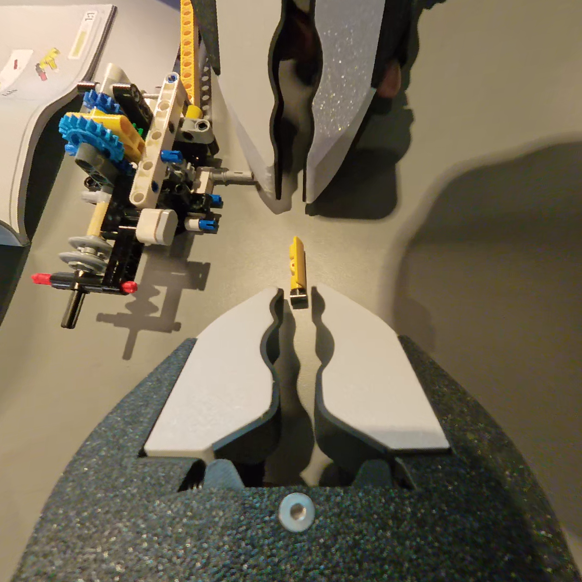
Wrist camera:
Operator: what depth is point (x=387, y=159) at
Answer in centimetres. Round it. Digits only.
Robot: 17
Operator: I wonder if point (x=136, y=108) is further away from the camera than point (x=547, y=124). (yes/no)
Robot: No
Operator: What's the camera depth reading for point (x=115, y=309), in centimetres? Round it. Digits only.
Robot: 16
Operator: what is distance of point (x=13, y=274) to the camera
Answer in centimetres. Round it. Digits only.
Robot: 18
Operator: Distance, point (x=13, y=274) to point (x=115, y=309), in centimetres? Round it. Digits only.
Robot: 7
